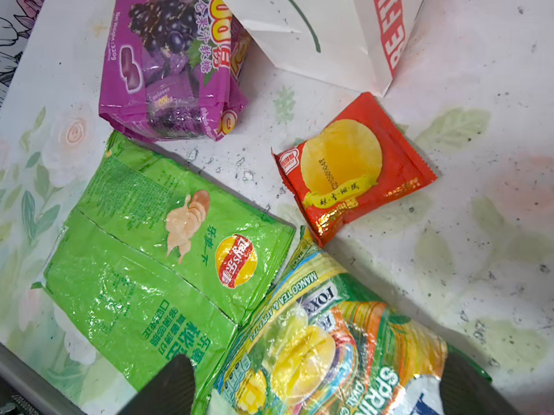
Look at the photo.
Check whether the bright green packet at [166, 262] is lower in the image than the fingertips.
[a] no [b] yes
[a]
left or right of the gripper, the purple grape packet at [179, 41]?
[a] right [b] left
[b]
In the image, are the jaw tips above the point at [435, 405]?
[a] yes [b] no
[a]
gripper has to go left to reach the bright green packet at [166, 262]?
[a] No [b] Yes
[b]
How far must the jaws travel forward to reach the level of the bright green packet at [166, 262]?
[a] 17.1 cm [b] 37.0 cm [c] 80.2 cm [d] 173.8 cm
[a]
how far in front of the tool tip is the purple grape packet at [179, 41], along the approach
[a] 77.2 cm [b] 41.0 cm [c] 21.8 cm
[c]
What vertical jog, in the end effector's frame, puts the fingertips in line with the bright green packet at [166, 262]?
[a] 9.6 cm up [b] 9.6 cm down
[b]
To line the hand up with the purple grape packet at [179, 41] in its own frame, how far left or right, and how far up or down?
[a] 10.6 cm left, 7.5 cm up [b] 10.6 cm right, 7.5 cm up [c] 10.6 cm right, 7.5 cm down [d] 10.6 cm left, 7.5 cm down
[a]
